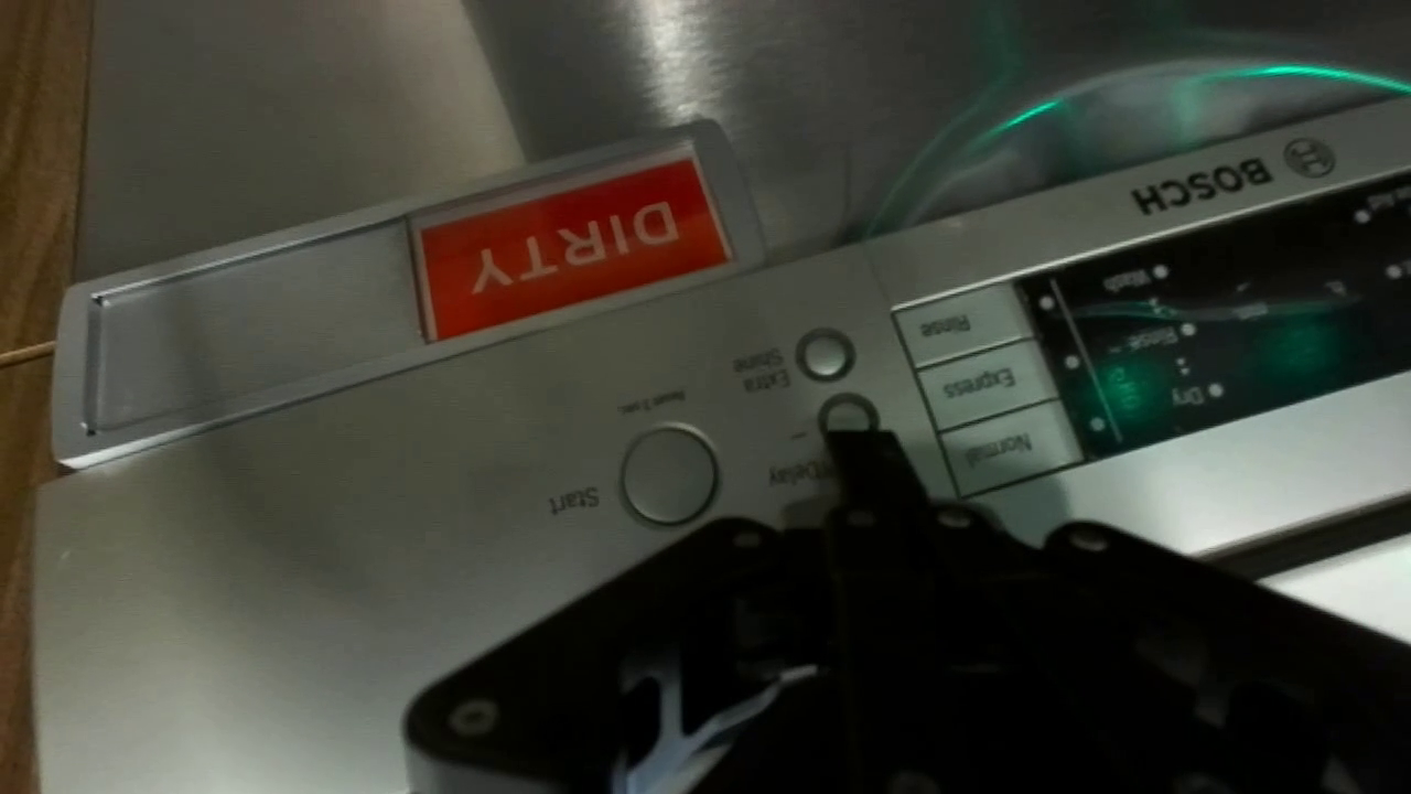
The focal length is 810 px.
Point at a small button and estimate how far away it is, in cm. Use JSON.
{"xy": [826, 355], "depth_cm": 18.4}
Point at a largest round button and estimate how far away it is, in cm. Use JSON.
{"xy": [670, 474], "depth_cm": 17.8}
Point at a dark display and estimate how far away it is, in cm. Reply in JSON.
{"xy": [1235, 352], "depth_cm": 18.3}
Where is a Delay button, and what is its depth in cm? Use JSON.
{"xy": [847, 410], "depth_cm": 18.0}
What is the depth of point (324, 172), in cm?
22.8
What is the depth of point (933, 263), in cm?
19.0
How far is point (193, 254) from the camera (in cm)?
21.3
